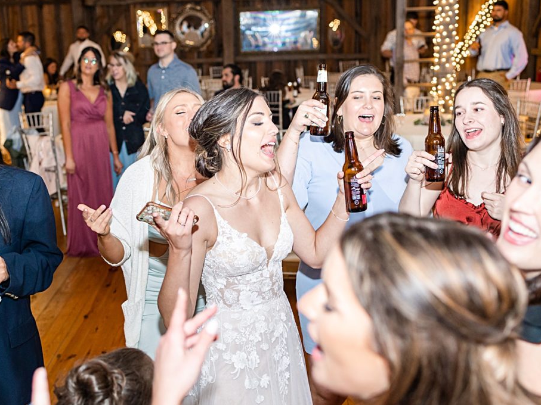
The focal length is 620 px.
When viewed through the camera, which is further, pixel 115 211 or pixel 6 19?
pixel 6 19

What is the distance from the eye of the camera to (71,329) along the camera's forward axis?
379 centimetres

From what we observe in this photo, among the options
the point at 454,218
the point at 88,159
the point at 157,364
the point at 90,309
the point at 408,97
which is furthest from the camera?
the point at 408,97

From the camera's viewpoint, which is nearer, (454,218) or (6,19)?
(454,218)

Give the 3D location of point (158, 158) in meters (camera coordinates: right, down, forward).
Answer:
(-0.46, -0.18, 2.57)

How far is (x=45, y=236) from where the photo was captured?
6.41 ft

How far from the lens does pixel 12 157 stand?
604 centimetres

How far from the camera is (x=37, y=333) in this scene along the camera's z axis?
2025 mm

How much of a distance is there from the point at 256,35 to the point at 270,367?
1026 cm

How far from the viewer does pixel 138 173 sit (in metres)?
2.54

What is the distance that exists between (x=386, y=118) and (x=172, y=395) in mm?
1879

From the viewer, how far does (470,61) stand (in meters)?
11.7

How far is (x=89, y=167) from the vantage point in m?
5.01

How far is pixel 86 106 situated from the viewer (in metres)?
4.87

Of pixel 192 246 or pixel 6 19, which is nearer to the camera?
pixel 192 246

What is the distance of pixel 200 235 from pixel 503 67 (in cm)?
741

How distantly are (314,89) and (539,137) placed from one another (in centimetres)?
798

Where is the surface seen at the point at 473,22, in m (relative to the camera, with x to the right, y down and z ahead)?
(2.93, -2.60, 8.88)

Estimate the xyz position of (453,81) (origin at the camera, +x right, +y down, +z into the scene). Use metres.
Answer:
(1.96, -1.30, 6.62)

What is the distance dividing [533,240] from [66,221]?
547cm

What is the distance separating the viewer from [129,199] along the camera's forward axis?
97.9 inches

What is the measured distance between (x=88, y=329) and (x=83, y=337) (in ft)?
0.41

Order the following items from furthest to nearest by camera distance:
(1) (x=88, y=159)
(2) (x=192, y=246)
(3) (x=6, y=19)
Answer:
(3) (x=6, y=19) > (1) (x=88, y=159) > (2) (x=192, y=246)
